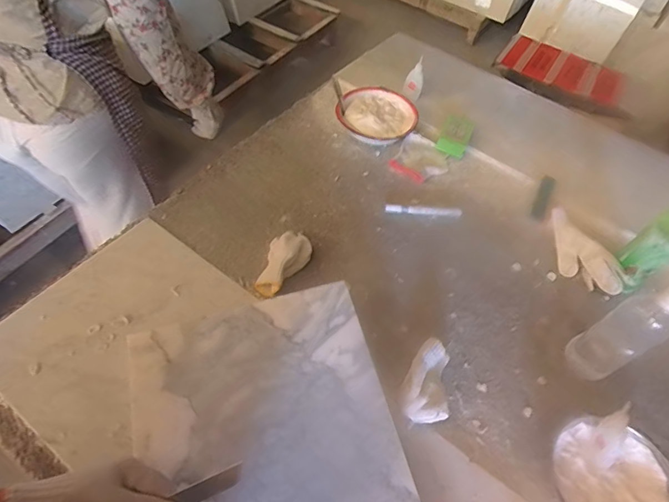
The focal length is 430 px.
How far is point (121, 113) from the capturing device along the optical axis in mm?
834

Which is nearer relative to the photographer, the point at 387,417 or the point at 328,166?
the point at 387,417

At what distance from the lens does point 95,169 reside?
35.08 inches

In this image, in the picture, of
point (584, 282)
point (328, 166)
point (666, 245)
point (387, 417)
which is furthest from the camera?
point (328, 166)

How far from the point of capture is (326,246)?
725 mm

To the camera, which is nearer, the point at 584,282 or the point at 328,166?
the point at 584,282

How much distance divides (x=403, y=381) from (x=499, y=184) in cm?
46.8

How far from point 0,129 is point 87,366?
1.941ft

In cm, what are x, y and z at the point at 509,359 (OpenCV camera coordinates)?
(26.1, 16.1, 63.8)

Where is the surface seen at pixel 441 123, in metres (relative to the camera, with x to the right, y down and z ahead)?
(0.230, -0.275, 0.924)

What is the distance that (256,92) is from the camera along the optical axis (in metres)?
2.01

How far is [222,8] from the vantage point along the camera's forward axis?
6.301 feet

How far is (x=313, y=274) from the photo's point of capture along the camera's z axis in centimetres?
69.0

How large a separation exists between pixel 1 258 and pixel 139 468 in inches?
48.96

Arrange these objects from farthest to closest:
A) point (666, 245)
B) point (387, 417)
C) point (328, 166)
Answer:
point (328, 166) > point (666, 245) > point (387, 417)

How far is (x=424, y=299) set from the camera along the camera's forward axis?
68.2 centimetres

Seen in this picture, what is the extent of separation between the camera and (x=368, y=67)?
104.8cm

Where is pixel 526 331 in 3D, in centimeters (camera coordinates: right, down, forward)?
(29.9, 12.5, 66.7)

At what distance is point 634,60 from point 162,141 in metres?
2.36

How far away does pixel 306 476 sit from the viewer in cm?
49.3

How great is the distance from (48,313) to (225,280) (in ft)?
0.80

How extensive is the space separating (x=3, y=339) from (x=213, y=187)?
0.38m

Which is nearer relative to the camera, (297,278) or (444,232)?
(297,278)
